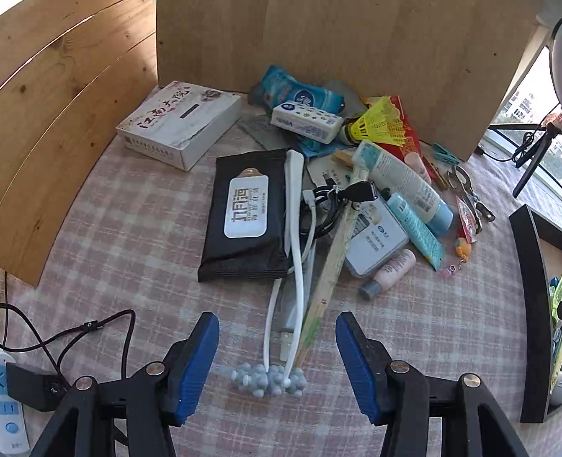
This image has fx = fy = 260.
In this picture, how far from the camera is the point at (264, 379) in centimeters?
16.3cm.
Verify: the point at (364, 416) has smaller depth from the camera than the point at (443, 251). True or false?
True.
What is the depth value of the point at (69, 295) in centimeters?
19.6cm.
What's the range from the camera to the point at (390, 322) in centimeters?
22.6cm.
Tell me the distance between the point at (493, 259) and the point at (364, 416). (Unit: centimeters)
28.6cm.
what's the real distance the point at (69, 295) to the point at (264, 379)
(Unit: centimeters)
21.8cm.
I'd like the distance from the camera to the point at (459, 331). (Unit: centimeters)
22.6cm.
